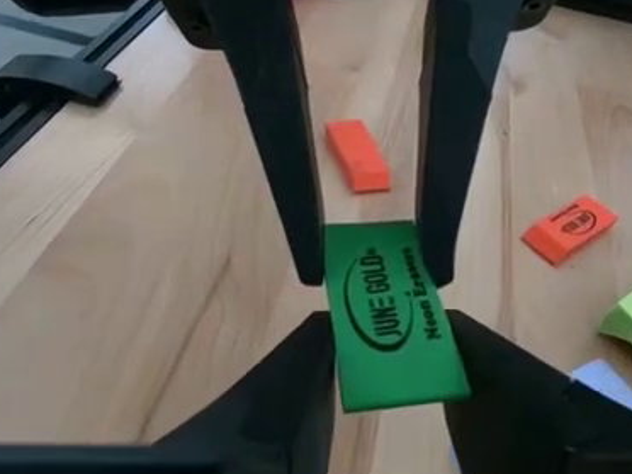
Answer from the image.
how far away is pixel column 260, row 101 from the camera in this shot
Measure in centimetres. Roughly is fine. Spell it out.
ten centimetres
Give me the range from the camera to pixel column 50, row 182. Measure in centimetres. Roughly is fine. Spell it out.
twenty-four centimetres
From the camera, how far is pixel column 493, row 301 (centimetres)? Roughly is fine. Spell it out.
twenty-three centimetres
Tell me the distance between the camera and pixel column 291, row 220. Measure in centimetres. Roughly is fine. Spell it out.
eleven centimetres
From the camera's point of view, is pixel column 82, row 432 or pixel column 383, row 182 farther away?
pixel column 383, row 182
